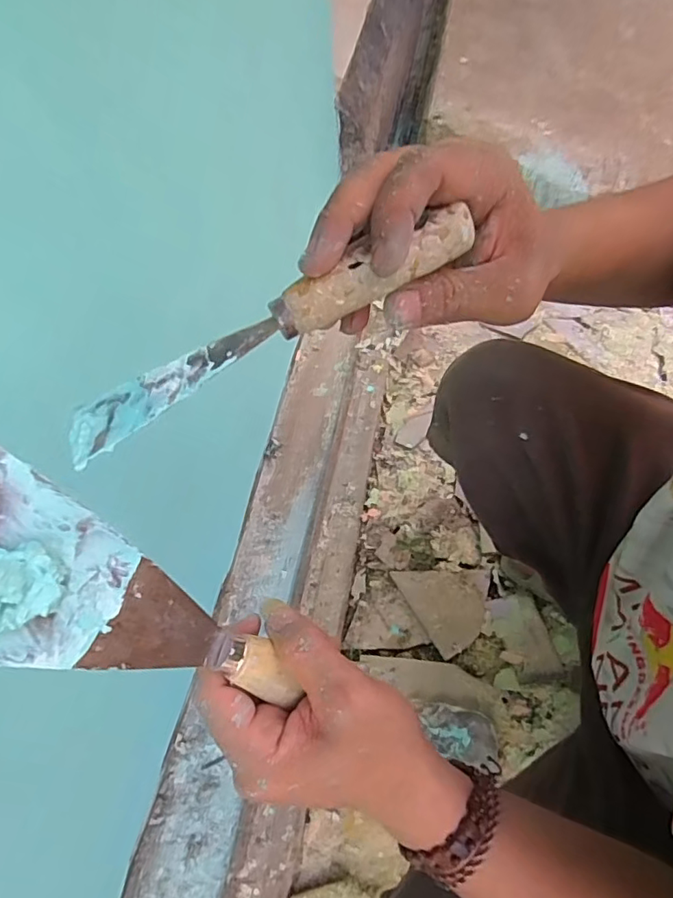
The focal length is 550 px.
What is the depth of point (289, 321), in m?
0.21
